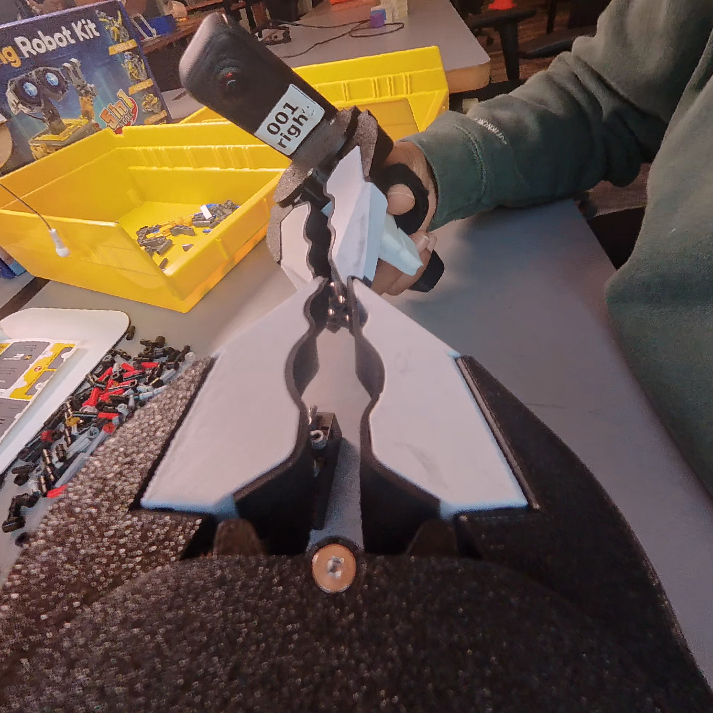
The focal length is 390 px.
### I want the depth gap: how far behind the spot at (552, 145) is the spot at (328, 65)? Use m. Answer in JSON.
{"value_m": 0.197}

### Which is closer: the spot at (557, 379), the spot at (464, 490)? Answer in JSON.
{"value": "spot at (464, 490)"}

### Tell me if the spot at (664, 500) is farther away than the spot at (400, 121). Answer in JSON.
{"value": false}

### The spot at (466, 463) is how far from the camera? Use m. Answer in JSON.
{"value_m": 0.074}

